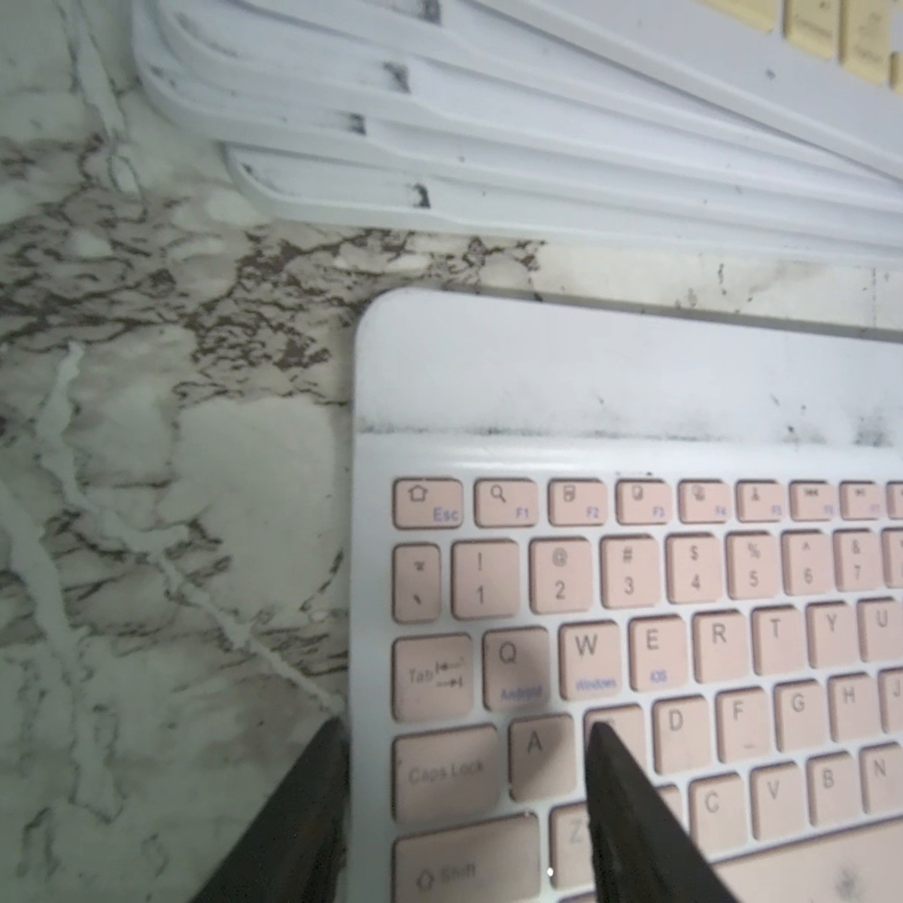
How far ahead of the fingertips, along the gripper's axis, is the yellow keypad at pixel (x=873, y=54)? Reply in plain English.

Estimated 3.3 in.

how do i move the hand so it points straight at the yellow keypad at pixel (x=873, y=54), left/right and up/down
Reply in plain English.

You'd go 3.8 in to the right and 4.5 in up.

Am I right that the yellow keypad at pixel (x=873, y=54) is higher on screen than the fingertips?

Yes.

